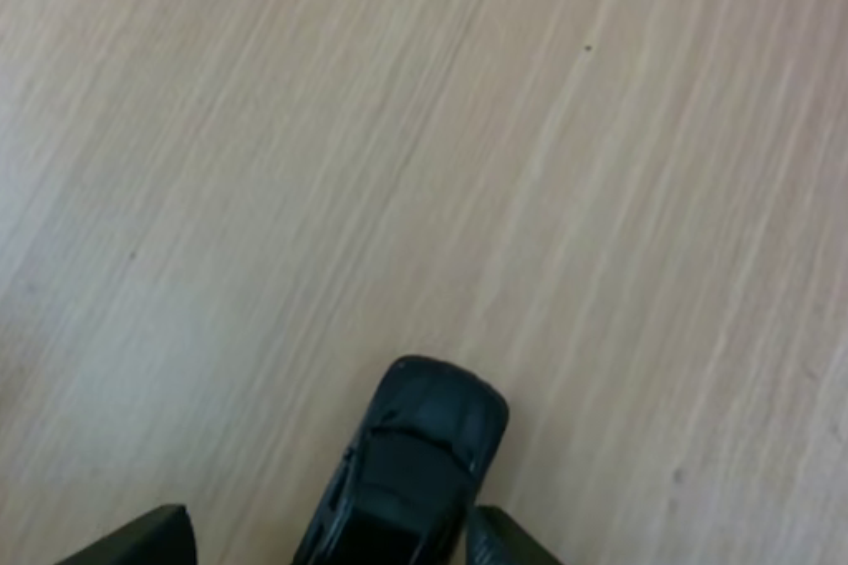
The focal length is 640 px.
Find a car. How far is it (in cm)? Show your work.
Pixel: (386, 526)
Edge pixels: (321, 498), (447, 561)
Size in the image = sqrt((447 - 321)**2 + (561 - 498)**2) = 141 px
True size ~ 2.7 cm
Depth = focal length * true size / size in the image = 640 * 2.7 / 141 = 12.3 cm
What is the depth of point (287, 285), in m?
0.15
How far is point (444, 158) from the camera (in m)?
0.15
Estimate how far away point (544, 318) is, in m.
0.14
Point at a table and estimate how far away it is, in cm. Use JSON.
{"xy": [615, 202], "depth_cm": 14.8}
